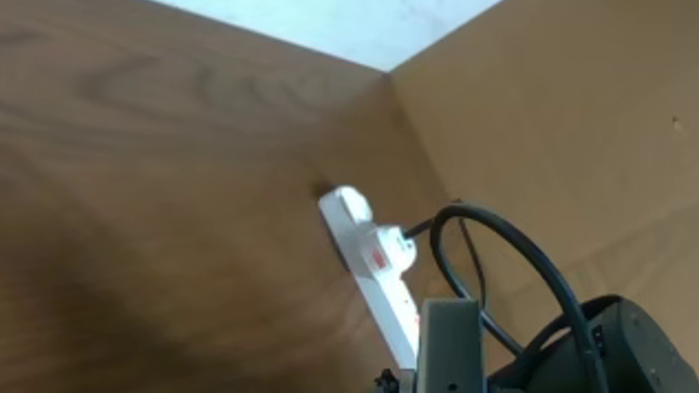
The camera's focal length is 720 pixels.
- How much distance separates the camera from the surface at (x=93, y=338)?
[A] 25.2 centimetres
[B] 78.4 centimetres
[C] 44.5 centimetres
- C
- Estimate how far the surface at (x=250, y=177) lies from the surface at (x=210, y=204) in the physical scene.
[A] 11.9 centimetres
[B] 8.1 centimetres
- B
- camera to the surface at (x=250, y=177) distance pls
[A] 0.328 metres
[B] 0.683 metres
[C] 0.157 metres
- B
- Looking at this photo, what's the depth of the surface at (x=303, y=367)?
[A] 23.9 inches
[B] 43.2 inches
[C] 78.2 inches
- A
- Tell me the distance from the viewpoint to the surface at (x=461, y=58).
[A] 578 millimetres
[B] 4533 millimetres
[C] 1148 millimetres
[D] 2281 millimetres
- C
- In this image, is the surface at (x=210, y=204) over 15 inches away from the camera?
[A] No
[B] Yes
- B
